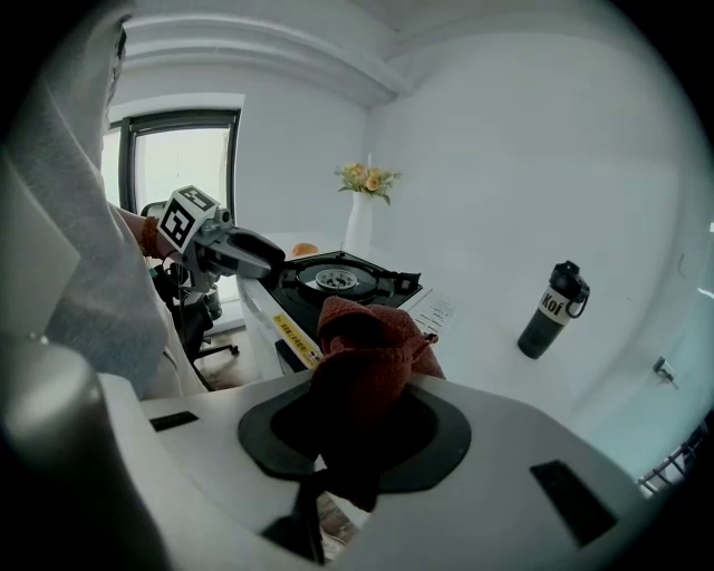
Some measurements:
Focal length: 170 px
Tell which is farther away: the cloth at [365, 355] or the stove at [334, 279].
That's the stove.
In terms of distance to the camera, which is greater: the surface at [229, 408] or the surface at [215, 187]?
It would be the surface at [215, 187].
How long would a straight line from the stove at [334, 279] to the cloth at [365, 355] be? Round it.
0.22 meters
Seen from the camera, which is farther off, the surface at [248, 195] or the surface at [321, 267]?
It's the surface at [248, 195].
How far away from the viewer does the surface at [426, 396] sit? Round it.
0.07 meters from the camera.
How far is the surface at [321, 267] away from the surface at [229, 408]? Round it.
About 0.28 meters.
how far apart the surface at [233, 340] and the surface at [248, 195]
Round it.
1.12 meters
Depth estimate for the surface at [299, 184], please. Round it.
I'd say 1.20 meters.
